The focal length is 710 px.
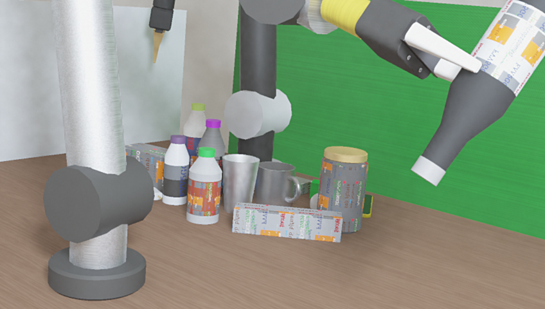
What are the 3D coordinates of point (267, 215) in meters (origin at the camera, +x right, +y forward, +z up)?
(-0.009, 1.252, -0.107)

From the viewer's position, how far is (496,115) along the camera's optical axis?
68.8 cm

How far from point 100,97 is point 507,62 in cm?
51.1

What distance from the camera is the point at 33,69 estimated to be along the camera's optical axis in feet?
5.324

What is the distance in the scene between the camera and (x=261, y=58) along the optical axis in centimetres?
158.2

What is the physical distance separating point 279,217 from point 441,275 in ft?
0.965

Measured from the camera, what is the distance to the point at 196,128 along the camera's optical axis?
5.062 feet

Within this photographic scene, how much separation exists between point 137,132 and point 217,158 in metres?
0.574

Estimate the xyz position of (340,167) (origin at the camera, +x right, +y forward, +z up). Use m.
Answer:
(0.123, 1.274, -0.024)

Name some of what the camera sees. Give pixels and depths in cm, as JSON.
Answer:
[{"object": "jar", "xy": [344, 185], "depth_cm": 128.0}, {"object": "cup", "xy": [238, 179], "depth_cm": 134.6}, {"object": "mug", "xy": [276, 184], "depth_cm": 142.1}, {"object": "bottle", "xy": [491, 85], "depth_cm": 67.6}]

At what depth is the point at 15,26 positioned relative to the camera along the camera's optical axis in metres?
1.568

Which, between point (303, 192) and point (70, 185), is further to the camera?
point (303, 192)

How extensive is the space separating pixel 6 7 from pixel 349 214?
0.873 meters

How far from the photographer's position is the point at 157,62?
190.5cm

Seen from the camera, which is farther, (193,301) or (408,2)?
(408,2)

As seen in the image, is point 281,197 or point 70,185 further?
point 281,197

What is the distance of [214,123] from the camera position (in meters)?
1.384

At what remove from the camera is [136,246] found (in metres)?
1.153
